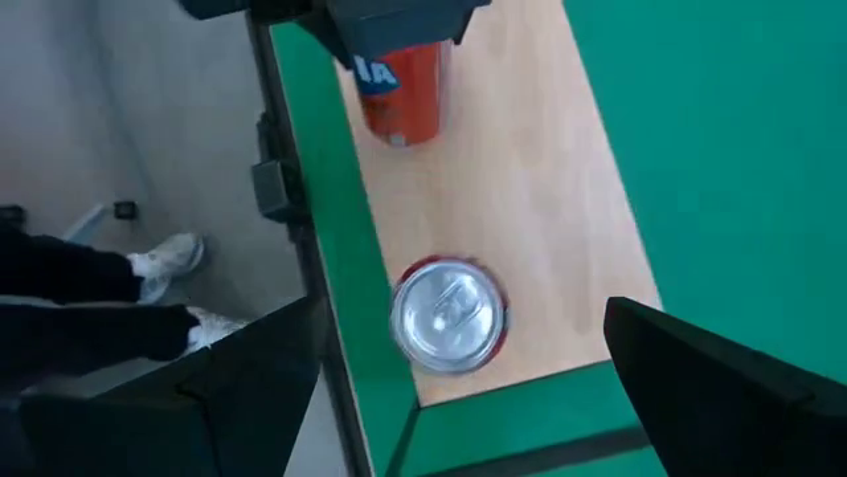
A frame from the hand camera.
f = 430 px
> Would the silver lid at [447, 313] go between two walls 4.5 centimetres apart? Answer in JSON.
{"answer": false}
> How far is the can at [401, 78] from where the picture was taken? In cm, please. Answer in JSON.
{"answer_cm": 24.9}
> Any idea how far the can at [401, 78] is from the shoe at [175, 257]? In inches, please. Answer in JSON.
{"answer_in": 43.6}
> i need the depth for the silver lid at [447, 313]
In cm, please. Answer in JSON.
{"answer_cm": 21.9}
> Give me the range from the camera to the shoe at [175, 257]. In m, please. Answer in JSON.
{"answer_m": 1.134}
